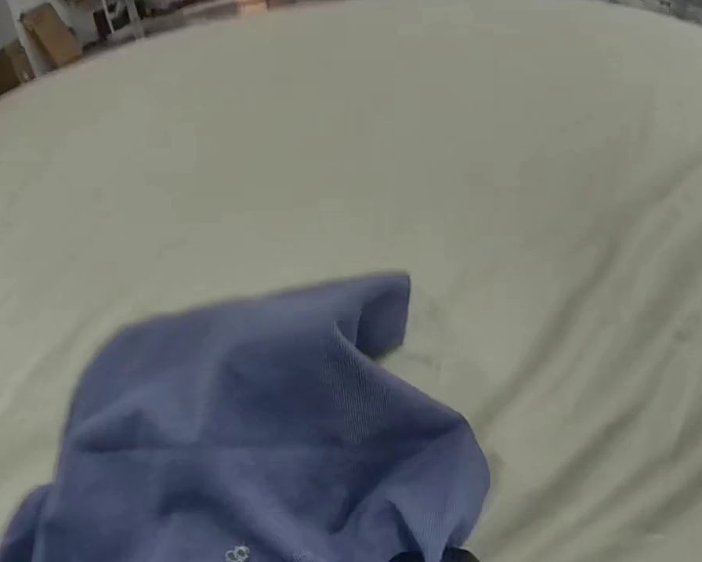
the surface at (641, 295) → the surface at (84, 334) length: 0.257 m.
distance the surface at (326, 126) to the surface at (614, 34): 0.417 m.
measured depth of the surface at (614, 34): 0.441 m.
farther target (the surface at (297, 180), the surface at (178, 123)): The surface at (178, 123).
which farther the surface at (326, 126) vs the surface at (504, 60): The surface at (504, 60).
